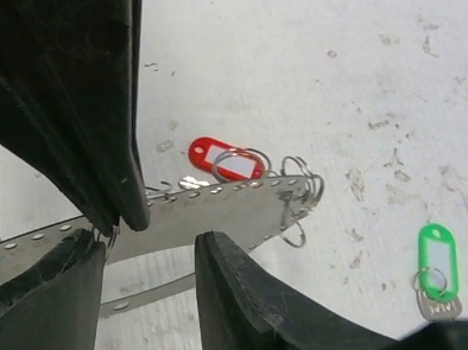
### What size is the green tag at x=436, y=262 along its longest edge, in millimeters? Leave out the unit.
48

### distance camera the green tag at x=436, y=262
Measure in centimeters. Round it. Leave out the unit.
31

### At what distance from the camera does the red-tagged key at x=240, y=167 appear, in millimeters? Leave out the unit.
319

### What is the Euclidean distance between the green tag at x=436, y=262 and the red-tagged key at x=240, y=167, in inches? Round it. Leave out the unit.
5

